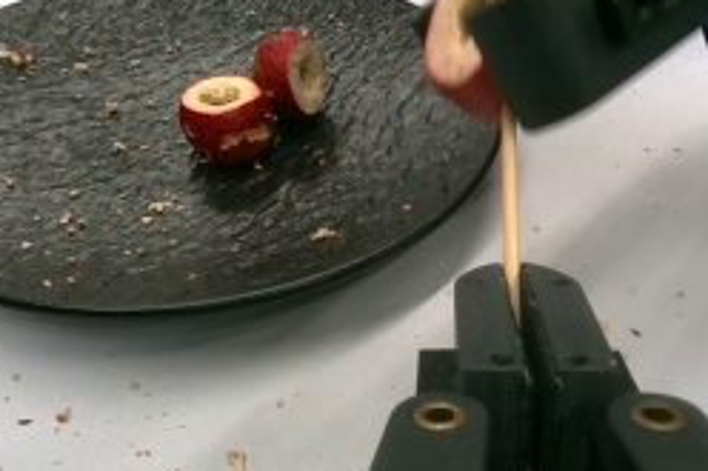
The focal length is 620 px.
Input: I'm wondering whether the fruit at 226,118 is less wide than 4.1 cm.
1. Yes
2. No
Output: 1.
